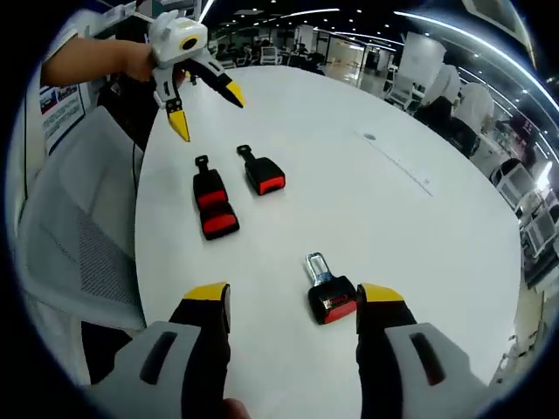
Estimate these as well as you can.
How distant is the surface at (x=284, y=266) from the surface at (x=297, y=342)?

10.2 cm.

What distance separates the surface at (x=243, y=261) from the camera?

23.9 cm.

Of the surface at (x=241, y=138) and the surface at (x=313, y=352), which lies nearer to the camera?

The surface at (x=313, y=352).

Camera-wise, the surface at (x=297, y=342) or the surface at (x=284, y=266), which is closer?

The surface at (x=297, y=342).

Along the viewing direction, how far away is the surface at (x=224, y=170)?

36.2 cm.

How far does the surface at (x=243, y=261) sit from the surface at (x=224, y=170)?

20.5 cm.

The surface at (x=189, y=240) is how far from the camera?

25.0 cm.

